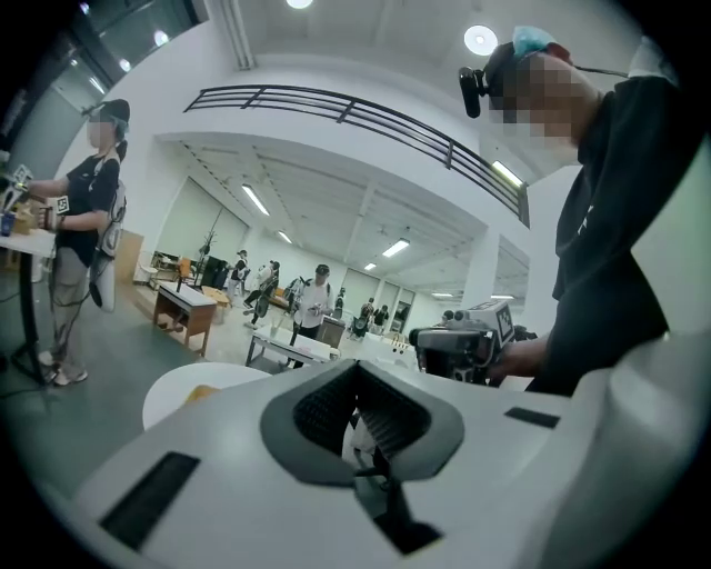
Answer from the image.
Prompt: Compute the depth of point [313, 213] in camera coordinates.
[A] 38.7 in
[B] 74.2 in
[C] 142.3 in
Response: [C]

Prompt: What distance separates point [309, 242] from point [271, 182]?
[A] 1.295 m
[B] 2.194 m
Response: [B]

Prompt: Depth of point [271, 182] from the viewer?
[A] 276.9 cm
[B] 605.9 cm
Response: [A]

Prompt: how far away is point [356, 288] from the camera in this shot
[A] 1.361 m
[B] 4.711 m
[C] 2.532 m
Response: [B]

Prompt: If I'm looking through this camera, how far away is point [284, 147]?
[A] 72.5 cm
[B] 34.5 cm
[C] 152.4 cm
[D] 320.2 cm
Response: [C]

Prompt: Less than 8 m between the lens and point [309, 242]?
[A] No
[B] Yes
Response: [B]

